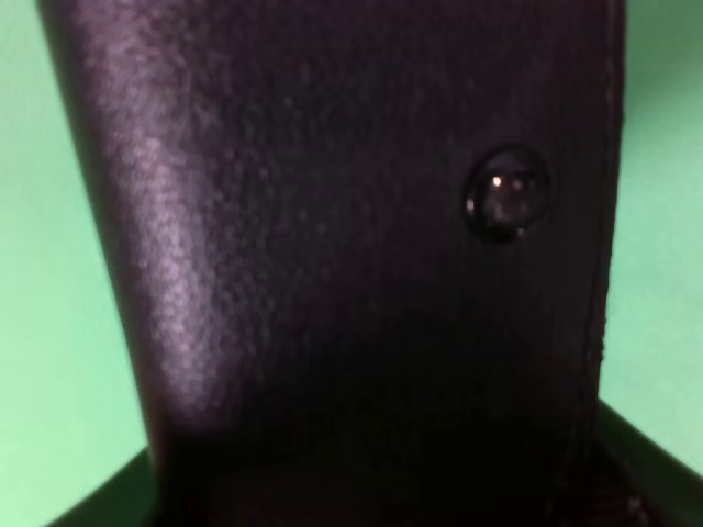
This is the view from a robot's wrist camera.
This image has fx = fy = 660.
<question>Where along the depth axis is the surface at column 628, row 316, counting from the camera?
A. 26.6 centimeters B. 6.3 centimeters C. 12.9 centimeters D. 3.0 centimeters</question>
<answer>A</answer>
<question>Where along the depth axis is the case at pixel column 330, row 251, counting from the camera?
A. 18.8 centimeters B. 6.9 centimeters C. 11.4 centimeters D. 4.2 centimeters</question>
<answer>B</answer>
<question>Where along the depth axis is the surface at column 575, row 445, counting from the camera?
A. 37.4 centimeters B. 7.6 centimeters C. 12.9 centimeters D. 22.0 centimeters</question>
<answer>B</answer>
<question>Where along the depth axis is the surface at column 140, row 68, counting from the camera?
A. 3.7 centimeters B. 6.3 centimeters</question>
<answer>B</answer>
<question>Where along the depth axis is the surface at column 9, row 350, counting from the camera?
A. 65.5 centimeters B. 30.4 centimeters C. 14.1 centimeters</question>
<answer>B</answer>
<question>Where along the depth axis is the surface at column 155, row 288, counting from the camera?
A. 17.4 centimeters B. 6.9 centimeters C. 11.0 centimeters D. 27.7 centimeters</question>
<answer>B</answer>
